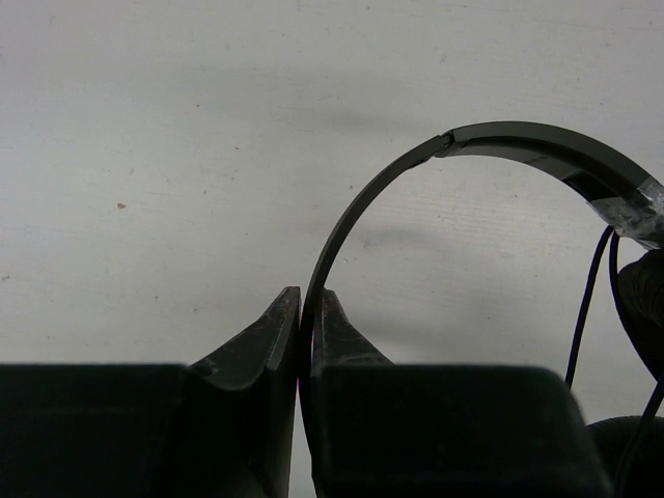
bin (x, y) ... no bin in view
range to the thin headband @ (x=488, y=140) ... 13.9 cm
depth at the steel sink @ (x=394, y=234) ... can't see any steel sink
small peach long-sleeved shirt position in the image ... no small peach long-sleeved shirt visible
